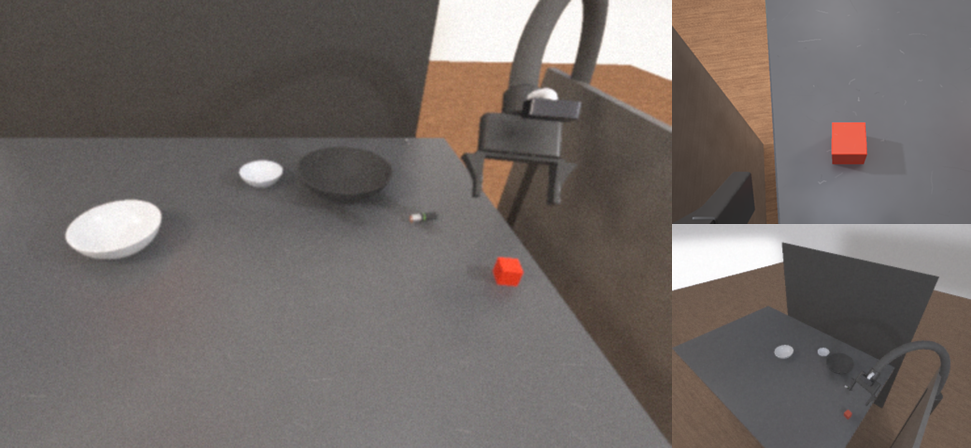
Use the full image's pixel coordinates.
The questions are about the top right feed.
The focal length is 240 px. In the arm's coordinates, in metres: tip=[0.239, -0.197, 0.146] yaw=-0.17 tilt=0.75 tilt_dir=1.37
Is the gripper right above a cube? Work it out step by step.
Cube: pixel (849, 143)
Going straight down, the gripper lands at: (851, 213)
Offset right in the picture ≈ -0.003 m
Offset up in the picture ≈ 0.051 m
Picture right, in the arm's axes = (cos(yaw), sin(yaw)) = (cos(-0.17), sin(-0.17)) = (0.986, -0.169)
Picture up, in the arm's axes = (-sin(yaw), cos(yaw)) = (0.169, 0.986)
Move = offset right × picture right + offset up × picture up = -0.003 × (0.986, -0.169) + 0.051 × (0.169, 0.986) = (0.006, 0.051) m
Target = tip + move = (0.239, -0.197) + (0.006, 0.051) = (0.245, -0.146) m
Distance to move = √(0.006² + 0.051²) = 0.051 m
Lined up (within 0.02 m)? 0.051 ≥ 0.02, so no
